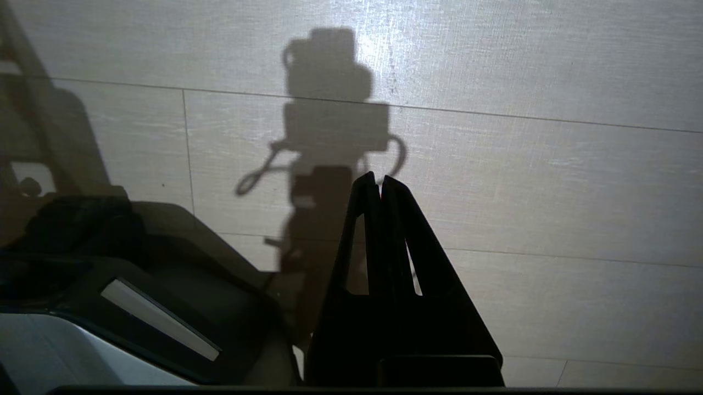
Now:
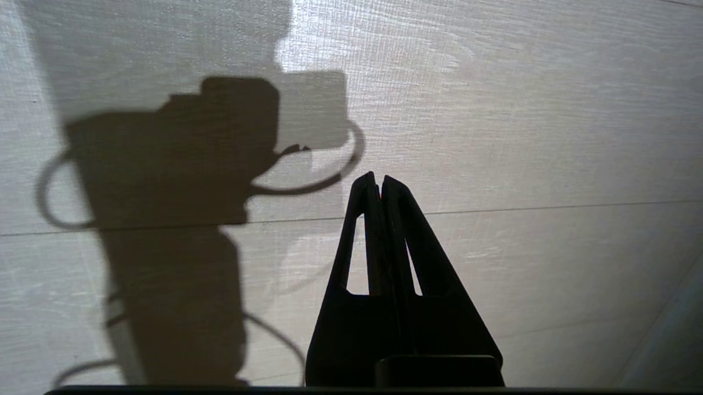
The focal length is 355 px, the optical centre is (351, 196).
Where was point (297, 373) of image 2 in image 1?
hidden
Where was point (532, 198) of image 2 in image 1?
[619, 118]
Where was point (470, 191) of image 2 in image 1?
[560, 104]
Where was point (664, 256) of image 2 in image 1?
out of view
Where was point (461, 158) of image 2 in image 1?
[551, 74]
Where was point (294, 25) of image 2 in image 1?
out of view
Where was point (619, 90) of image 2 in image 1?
out of view
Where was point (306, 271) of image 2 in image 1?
[429, 154]
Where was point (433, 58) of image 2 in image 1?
out of view
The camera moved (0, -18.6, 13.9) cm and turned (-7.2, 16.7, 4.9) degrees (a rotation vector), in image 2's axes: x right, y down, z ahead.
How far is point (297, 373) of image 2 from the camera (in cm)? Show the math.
In image 1: hidden, so can't triangulate
Depth ≈ 38.8 cm
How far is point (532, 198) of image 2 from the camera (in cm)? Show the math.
In image 1: (619, 118)
Lens distortion: small
Corrected for the turn = (619, 118) rotated by (7.2, -16.7, -4.9) degrees = (481, 69)
Disparity in y = 69 − 198 = -129 px
Pixels from centre = 69 − 196 = -127 px
Depth = (focal length × move down − pixels from centre × move ahead) ÷ disparity = (355 × (-18.6) − (-127) × 13.9) ÷ (-129) = (-6603 − (-1765.3)) ÷ (-129) = -4837.7 ÷ (-129) = 37.5 cm
